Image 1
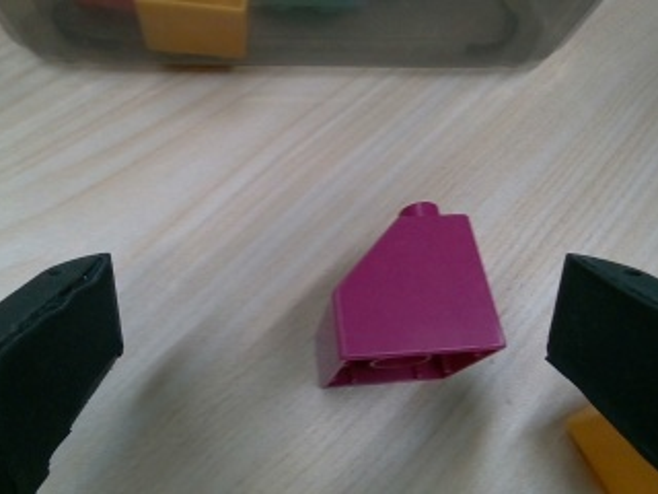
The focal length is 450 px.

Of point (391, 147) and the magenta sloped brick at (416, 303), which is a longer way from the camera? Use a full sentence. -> Seen from the camera, of point (391, 147) and the magenta sloped brick at (416, 303) the further one is point (391, 147).
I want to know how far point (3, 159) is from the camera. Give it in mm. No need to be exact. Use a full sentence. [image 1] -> Point (3, 159) is at a depth of 125 mm.
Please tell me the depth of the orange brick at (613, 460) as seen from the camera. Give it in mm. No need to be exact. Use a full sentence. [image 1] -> Looking through the camera, the orange brick at (613, 460) is about 90 mm away.
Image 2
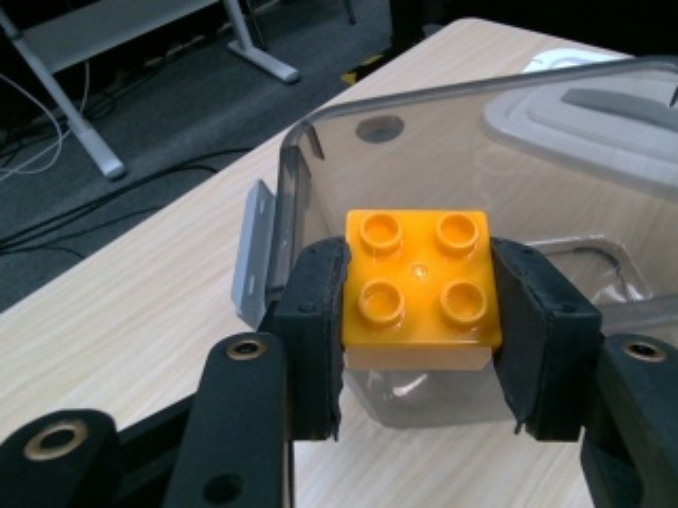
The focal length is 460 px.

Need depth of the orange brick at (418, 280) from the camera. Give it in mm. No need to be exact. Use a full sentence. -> The orange brick at (418, 280) has a depth from the camera of 99 mm.
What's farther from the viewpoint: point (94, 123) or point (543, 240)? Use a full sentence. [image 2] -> Comparing point (543, 240) and point (94, 123), the more distant object is point (94, 123).
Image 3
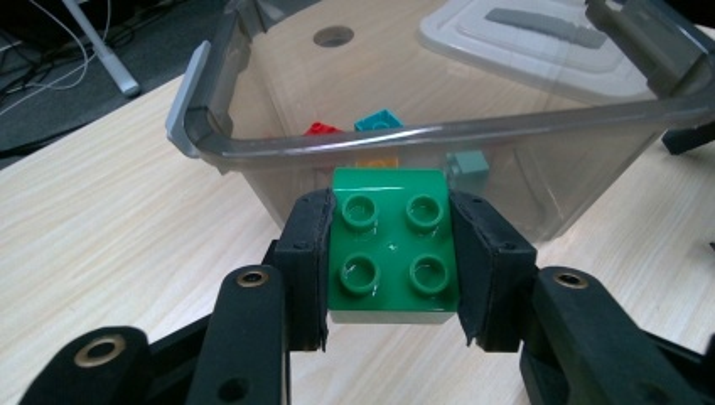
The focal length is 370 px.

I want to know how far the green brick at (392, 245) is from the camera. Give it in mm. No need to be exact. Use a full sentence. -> The green brick at (392, 245) lies at roughly 98 mm from the camera.
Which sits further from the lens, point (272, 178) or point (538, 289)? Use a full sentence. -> Between point (538, 289) and point (272, 178), the object deeper in the scene is point (272, 178).
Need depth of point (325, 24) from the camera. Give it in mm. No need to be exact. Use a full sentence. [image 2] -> The range from the camera to point (325, 24) is 2189 mm.
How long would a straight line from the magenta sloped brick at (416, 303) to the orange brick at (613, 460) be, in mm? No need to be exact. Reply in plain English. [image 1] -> Straight-line distance, the magenta sloped brick at (416, 303) to the orange brick at (613, 460): 48 mm.
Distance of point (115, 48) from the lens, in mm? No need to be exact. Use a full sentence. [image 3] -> Along the camera's viewing axis, point (115, 48) is 1776 mm out.
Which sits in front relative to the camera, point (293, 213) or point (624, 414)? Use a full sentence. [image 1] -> Depth-wise, of point (293, 213) and point (624, 414), the nearer is point (624, 414).
